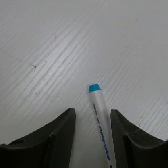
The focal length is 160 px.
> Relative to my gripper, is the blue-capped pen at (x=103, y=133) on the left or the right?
right
